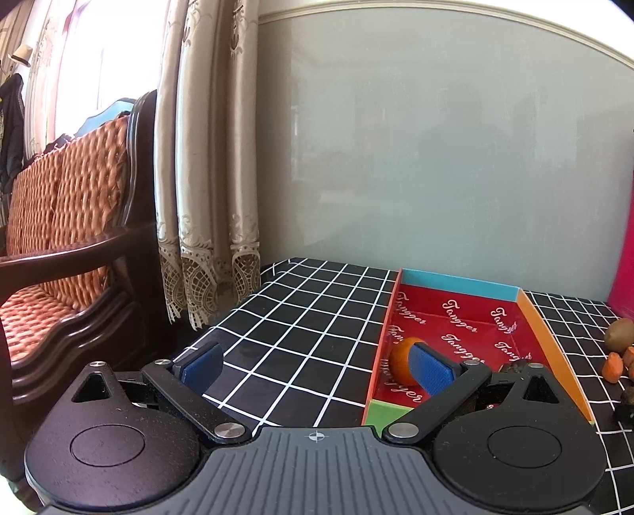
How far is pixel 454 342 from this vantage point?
308 mm

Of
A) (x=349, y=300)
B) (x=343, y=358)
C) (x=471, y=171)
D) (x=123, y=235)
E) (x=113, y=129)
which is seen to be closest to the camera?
(x=343, y=358)

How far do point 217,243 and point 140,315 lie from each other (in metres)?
0.27

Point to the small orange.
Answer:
[400,361]

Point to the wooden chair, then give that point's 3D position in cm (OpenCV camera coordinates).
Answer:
[67,254], at (-42.7, -3.3, 37.4)

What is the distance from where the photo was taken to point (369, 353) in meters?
0.30

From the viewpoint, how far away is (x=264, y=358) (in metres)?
0.28

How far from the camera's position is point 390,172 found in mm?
516

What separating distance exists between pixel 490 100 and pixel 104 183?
0.85 meters

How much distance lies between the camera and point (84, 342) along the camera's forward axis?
46.1cm

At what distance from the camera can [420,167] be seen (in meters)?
0.49

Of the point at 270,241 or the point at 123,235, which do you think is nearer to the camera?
the point at 123,235

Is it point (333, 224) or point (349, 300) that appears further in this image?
point (333, 224)

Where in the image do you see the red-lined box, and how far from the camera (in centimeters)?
(460, 283), 34.6 centimeters

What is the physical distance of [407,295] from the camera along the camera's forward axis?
1.221 ft

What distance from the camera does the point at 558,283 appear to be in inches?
17.56

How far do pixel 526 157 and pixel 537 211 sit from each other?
0.334 ft

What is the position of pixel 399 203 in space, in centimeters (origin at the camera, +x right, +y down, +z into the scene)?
(15.5, -13.1, 52.7)

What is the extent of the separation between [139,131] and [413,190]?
23.53 inches

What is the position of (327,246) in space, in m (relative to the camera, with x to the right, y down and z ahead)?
(0.023, -0.055, 0.607)
